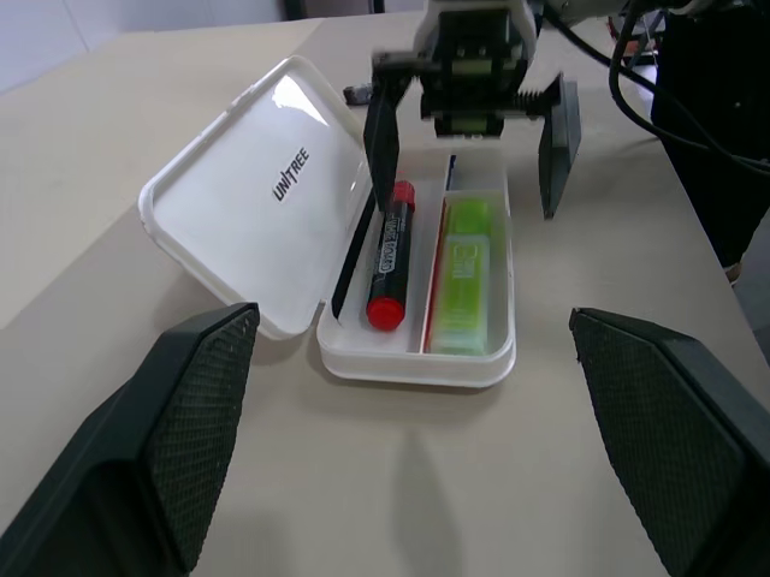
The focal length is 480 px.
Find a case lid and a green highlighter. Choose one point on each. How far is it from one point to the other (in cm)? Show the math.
Case lid: pixel (255, 207), depth ≈ 20.6 cm
Green highlighter: pixel (461, 301), depth ≈ 21.0 cm
Offset in the image plane ≈ 9.9 cm
Depth offset = 21.0 − 20.6 = 0.4 cm
Straight-line distance = √(offset in the image plane² + depth offset²) = √(9.9² + 0.4²) = 9.9 cm
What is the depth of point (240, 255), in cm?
19.0
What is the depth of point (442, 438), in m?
0.175
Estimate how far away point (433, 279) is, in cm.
22.6
